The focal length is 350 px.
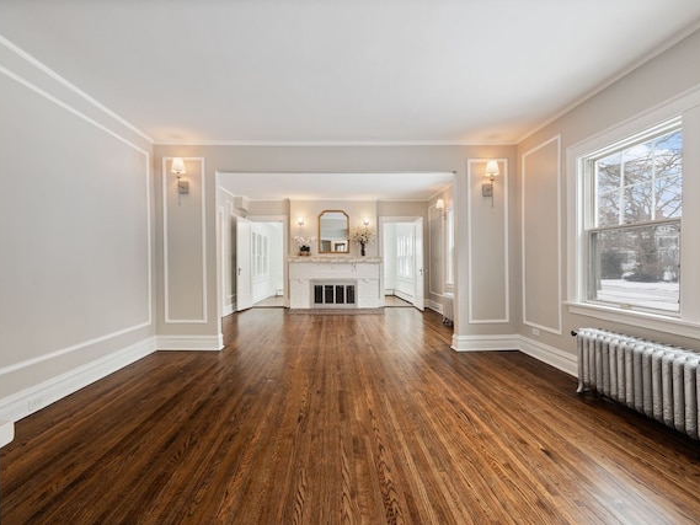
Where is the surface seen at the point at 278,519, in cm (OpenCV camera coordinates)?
(-31, 112, 154)

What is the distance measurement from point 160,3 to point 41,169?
1.66m

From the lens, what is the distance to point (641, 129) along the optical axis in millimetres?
2610

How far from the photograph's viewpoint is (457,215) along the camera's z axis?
4467 mm

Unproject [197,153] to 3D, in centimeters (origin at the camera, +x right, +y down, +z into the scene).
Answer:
(-190, -137, 445)

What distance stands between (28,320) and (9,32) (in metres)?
1.98

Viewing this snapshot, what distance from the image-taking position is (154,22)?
225cm

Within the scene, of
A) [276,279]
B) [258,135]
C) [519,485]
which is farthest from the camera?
[276,279]

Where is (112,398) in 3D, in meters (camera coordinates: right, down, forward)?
(-1.95, 1.13, 2.96)

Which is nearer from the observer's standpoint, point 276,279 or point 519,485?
point 519,485

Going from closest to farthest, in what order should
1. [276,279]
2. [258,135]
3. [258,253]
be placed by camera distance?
[258,135]
[258,253]
[276,279]

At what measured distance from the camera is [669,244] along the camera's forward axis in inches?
97.9

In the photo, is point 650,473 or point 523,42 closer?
point 650,473

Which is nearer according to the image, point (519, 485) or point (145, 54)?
point (519, 485)

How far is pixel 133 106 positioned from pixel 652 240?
15.3ft

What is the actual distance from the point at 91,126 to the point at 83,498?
3117 millimetres

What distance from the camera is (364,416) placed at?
2.55 meters

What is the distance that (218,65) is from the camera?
2.73 meters

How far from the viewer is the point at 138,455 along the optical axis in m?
2.08

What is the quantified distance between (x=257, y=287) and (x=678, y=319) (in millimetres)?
8384

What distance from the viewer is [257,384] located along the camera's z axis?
326cm

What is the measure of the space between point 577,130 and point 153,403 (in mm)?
4463

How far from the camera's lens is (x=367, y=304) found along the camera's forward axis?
8.02 m
